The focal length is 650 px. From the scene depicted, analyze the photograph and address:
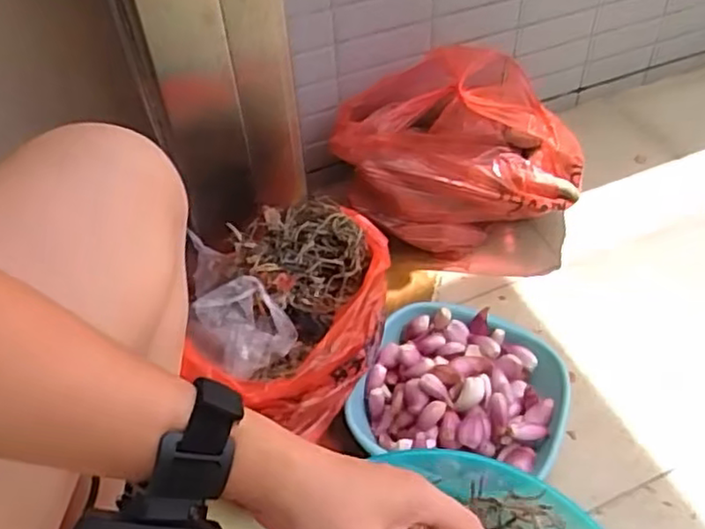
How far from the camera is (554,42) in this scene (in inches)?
40.86

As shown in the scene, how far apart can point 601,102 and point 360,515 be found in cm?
102.2

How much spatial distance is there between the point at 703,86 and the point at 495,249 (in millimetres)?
558

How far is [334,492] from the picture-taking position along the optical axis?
328 mm

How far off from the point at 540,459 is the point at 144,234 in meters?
0.438

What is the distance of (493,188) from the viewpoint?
0.846m

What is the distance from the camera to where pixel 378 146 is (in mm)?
870

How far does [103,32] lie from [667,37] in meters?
0.924

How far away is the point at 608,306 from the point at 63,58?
2.442 feet

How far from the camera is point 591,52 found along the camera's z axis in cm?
108.8

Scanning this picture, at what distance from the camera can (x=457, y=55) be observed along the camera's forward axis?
2.881 ft

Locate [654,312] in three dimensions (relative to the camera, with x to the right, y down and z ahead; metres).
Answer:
(0.402, 0.064, 0.866)

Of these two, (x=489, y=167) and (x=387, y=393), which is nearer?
(x=387, y=393)

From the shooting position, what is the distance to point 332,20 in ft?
2.810

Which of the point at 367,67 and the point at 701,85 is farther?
the point at 701,85

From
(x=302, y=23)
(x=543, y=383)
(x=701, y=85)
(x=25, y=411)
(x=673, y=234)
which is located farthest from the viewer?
(x=701, y=85)

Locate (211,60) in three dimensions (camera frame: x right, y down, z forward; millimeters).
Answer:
(-145, -211, 679)

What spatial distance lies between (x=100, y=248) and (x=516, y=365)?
0.460 metres

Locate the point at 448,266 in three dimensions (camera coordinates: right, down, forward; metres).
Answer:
(0.135, 0.003, 0.915)

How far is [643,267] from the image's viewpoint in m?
0.908

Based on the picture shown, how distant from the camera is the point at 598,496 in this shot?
68.8 centimetres

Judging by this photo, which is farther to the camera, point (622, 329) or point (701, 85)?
point (701, 85)

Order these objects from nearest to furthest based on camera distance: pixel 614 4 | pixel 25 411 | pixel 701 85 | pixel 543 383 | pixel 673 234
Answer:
pixel 25 411
pixel 543 383
pixel 673 234
pixel 614 4
pixel 701 85
